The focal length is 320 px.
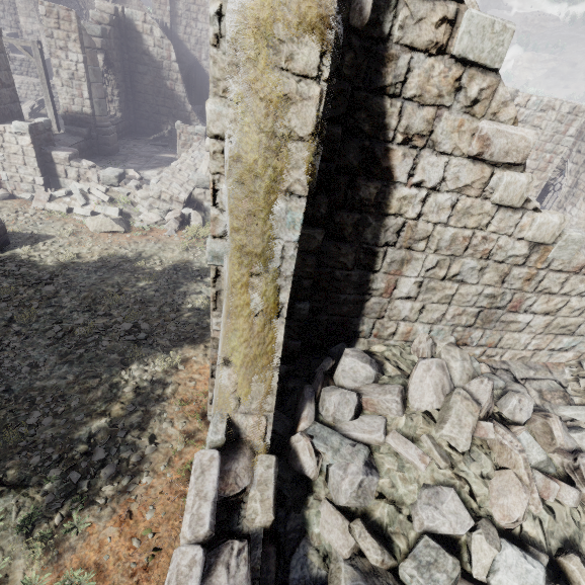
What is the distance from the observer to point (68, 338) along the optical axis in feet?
23.1

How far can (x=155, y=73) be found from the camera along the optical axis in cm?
1887

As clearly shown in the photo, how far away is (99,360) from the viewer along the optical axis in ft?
21.9

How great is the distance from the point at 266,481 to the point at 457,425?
7.21ft

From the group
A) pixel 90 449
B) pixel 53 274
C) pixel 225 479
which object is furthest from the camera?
pixel 53 274

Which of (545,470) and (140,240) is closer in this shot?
(545,470)

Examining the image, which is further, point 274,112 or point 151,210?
point 151,210

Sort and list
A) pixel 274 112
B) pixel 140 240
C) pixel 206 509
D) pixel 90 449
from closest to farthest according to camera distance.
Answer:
pixel 274 112
pixel 206 509
pixel 90 449
pixel 140 240

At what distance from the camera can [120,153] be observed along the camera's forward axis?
1693 centimetres

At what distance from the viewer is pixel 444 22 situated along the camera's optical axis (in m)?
2.98

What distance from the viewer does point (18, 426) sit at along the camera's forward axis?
17.6ft

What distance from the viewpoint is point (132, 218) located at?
12221 mm

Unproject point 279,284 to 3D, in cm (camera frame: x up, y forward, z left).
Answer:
(7, 316, 12)

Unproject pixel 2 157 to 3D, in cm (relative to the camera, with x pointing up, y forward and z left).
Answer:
(469, 1165, 1006)

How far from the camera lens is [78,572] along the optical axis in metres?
3.96

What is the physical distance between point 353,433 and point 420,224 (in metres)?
2.73

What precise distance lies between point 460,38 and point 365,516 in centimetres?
471

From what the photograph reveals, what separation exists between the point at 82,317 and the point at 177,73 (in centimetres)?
1743

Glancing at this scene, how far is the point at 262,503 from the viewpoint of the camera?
2.81 m

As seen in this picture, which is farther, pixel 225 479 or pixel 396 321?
pixel 396 321

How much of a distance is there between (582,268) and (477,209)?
2.21 meters

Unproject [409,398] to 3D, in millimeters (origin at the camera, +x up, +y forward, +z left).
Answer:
(-1340, 4042, -1484)

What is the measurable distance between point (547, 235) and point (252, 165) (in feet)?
13.7
